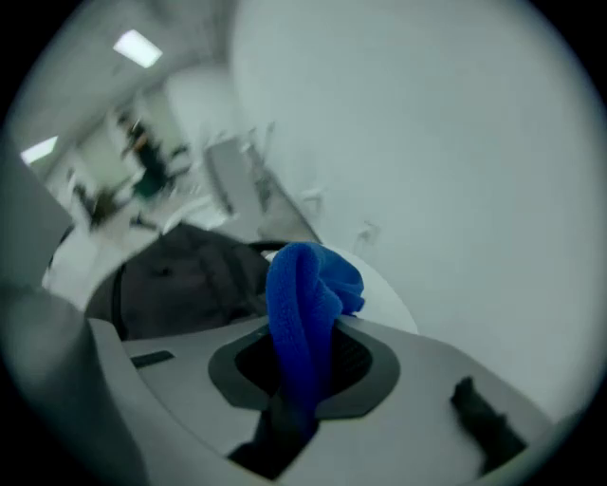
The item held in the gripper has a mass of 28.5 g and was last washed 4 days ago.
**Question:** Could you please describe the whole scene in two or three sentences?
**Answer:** A gripper is holding a bunched-up blue cloth in an indoor room. A dark bag sits just beyond it, next to a large pale wall. The background on the left is blurry, with bright ceiling lights and some dark shapes that are hard to make out.

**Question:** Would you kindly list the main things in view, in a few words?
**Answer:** Blue cloth, dark bag, gripper, pale wall, ceiling lights

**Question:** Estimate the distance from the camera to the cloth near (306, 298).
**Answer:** About 0.088 m.

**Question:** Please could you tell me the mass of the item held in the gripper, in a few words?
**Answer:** 28.5 g

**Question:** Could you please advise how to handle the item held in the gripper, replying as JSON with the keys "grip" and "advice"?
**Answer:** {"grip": "gentle pinch", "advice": "Keep hold of the soft fabric, move it slowly so it does not snag, and lower it before opening the fingers."}

